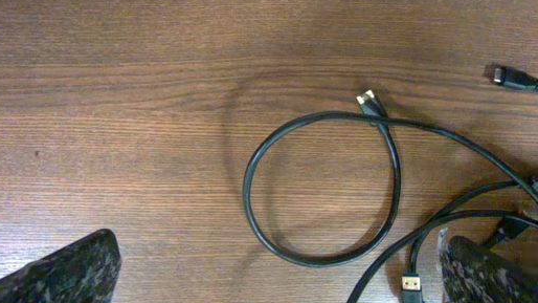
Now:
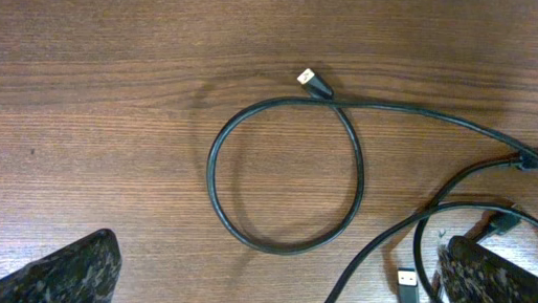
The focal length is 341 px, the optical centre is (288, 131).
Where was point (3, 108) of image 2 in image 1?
[8, 110]
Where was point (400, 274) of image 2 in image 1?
[404, 279]
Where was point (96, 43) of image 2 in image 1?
[100, 46]
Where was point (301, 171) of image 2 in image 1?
[303, 173]
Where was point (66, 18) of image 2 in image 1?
[70, 21]
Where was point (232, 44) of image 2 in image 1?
[235, 47]
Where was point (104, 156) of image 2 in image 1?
[107, 158]
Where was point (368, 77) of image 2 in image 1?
[370, 80]
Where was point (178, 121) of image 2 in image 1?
[181, 123]
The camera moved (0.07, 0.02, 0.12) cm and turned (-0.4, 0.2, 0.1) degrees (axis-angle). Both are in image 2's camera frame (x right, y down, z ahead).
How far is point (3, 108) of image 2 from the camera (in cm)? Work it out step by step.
Same point in image 1: (8, 110)
Lens distortion: small
Corrected for the turn = (8, 110) rotated by (0.4, -0.2, -0.1) degrees = (6, 108)
Disparity in x = 6 - 3 = 3 px, too small to triangulate
Depth: about 24.6 cm
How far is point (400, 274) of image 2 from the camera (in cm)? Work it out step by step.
Same point in image 1: (404, 279)
Lens distortion: small
Corrected for the turn = (404, 279) rotated by (0.4, -0.2, -0.1) degrees = (403, 276)
Disparity in x = 403 - 400 = 3 px, too small to triangulate
Depth: about 26.7 cm
